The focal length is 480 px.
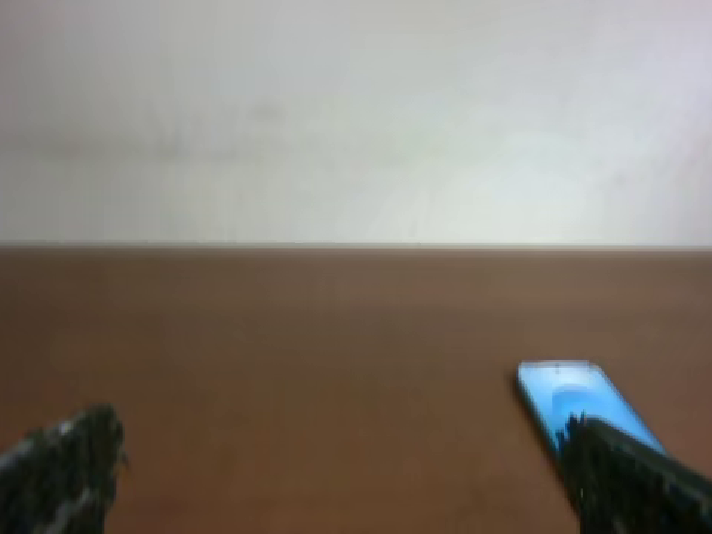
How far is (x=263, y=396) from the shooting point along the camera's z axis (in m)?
0.38

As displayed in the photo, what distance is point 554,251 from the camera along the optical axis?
659 millimetres

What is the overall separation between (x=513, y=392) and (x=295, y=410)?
178mm

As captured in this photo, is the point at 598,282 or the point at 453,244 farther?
the point at 453,244

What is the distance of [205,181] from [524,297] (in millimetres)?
403

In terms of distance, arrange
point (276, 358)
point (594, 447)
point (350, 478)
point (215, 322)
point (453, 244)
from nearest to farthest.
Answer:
point (594, 447) → point (350, 478) → point (276, 358) → point (215, 322) → point (453, 244)

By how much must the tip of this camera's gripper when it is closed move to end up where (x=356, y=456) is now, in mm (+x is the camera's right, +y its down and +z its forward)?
(2, 96, 235)

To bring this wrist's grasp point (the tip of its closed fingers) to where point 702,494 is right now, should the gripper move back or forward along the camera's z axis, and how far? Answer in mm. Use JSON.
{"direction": "back", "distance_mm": 30}

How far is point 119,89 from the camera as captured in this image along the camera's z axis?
1.776 feet

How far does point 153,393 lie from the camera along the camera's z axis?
1.238 feet

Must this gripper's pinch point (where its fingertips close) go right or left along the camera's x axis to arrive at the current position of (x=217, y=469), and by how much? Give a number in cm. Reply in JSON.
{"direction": "left", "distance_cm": 9.0}

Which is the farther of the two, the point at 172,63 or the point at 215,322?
the point at 172,63

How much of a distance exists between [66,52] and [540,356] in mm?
587

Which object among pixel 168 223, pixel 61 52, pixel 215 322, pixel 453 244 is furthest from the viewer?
pixel 453 244

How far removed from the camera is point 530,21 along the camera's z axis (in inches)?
21.33

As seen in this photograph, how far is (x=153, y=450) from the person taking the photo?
32.7 centimetres

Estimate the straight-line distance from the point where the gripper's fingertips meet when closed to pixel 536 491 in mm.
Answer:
267

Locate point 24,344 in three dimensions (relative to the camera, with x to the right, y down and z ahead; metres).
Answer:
(-0.298, 0.070, 0.426)

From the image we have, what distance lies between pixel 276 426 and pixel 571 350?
0.28 metres

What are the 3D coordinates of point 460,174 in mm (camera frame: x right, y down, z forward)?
(133, -118, 614)

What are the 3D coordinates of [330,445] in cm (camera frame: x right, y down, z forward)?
(-1.8, 12.5, 33.7)

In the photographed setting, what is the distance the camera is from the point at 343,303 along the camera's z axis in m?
0.51

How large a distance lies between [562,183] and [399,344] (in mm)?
343

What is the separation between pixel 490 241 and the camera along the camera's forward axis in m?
0.66

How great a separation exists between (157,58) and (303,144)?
18.5 cm

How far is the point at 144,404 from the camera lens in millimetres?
367

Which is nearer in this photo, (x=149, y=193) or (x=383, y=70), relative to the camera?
(x=383, y=70)
